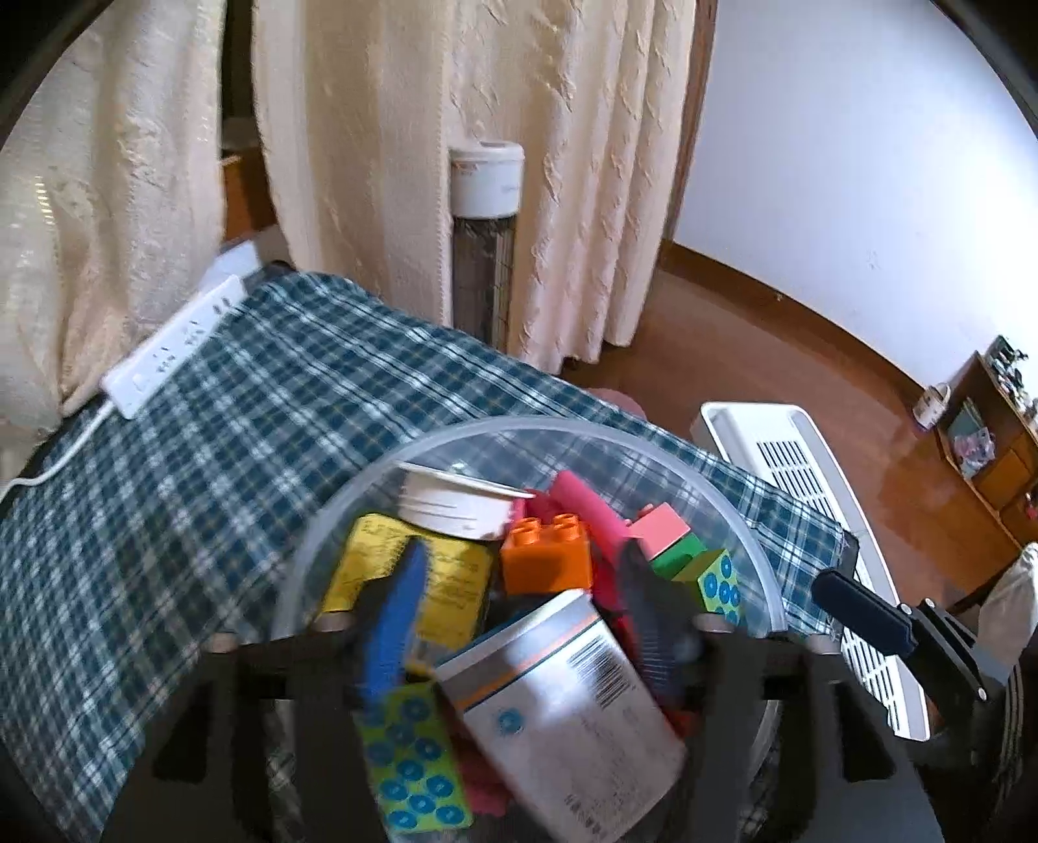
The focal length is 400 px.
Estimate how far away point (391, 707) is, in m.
0.10
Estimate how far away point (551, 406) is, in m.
0.26
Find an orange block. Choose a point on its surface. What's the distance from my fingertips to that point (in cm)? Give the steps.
Where the fingertips would meet: pixel (519, 543), depth ≈ 13.1 cm
Orange block: pixel (542, 557), depth ≈ 14.1 cm
Ahead = object depth - fingertip depth = 14.1 - 13.1 = 1.0 cm
Right of the fingertips ≈ 0.8 cm
Down from the fingertips ≈ 0.8 cm
Total distance = √(ahead² + right² + down²) = √(1.0² + 0.8² + 0.8²) = 1.5 cm
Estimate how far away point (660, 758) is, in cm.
11.2
